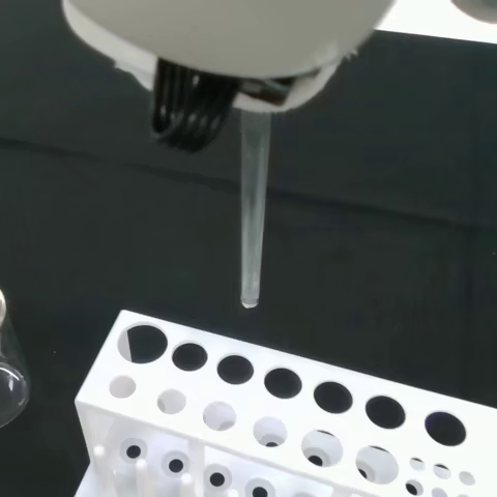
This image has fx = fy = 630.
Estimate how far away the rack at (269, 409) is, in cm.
35.8
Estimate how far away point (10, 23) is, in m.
0.887
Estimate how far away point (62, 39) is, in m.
0.851
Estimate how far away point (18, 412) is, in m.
0.463
